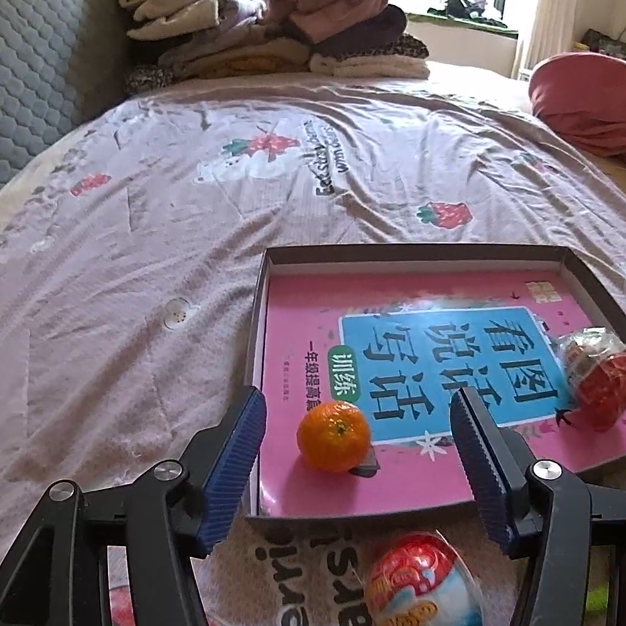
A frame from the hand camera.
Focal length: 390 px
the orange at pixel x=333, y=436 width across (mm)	40
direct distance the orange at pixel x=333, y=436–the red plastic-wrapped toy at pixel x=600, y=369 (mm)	176
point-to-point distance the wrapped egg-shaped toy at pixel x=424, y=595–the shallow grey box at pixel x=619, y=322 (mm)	283
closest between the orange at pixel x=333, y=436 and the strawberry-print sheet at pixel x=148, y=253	orange
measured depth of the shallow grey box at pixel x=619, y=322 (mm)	289
